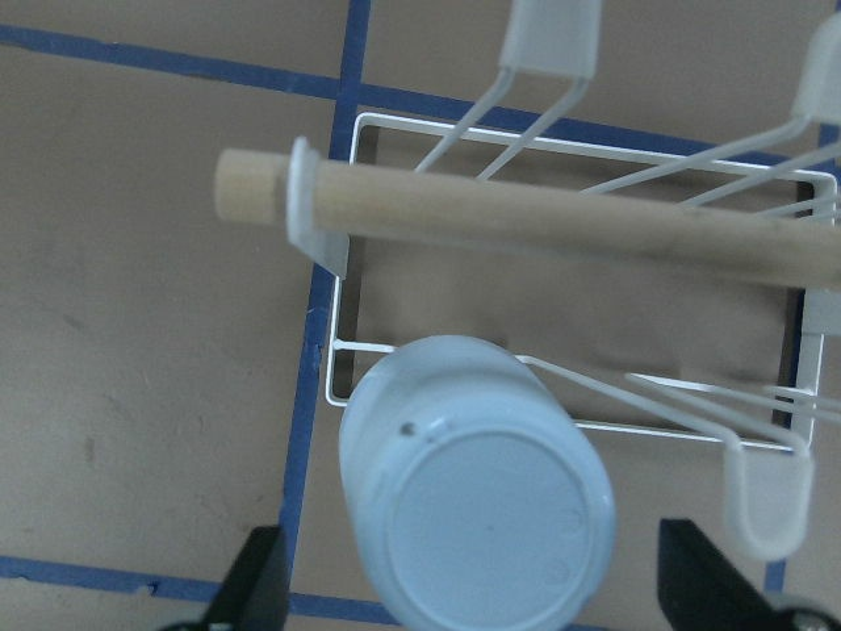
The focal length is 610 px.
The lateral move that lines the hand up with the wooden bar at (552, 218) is 0.5 inches to the right.
